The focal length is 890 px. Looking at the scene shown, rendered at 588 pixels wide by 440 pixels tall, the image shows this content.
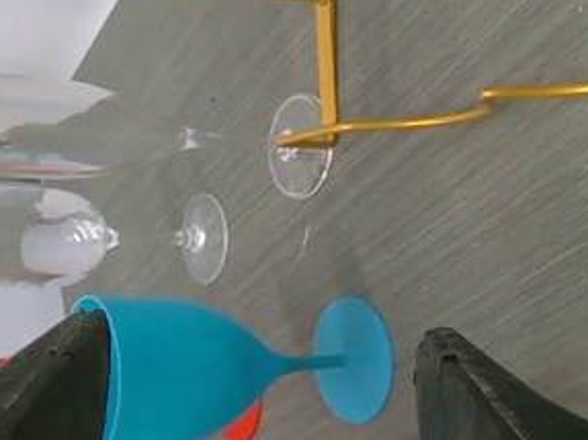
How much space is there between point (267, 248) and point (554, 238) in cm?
24.2

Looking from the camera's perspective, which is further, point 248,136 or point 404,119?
point 248,136

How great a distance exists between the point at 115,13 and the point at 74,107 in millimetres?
368

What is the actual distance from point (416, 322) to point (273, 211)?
15.6 centimetres

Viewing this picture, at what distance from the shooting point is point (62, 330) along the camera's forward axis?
0.450ft

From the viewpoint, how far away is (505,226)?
43.4 centimetres

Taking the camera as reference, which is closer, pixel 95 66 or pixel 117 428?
pixel 117 428

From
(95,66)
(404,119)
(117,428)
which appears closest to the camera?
(117,428)

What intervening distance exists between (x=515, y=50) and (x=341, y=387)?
22.5cm

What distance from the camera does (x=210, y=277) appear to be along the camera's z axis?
0.671 meters

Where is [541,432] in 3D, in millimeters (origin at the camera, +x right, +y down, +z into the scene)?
(27, 23, 96)

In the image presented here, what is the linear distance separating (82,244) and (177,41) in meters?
0.212

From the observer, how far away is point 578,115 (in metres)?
0.399

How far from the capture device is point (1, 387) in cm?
10.8

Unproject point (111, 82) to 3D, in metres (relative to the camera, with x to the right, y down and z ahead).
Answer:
(-0.173, -0.129, 0.835)

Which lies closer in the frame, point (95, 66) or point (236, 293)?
point (236, 293)

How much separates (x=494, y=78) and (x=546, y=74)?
32 millimetres

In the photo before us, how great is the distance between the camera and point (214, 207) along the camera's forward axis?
66.8 centimetres

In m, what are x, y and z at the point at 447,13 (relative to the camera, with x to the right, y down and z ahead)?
(0.080, -0.108, 0.469)

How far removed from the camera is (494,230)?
439 mm

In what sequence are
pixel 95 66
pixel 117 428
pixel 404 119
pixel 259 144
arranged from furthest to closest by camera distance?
pixel 95 66 > pixel 259 144 > pixel 404 119 > pixel 117 428

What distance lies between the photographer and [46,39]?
87.7cm

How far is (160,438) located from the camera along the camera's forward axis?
1.411ft
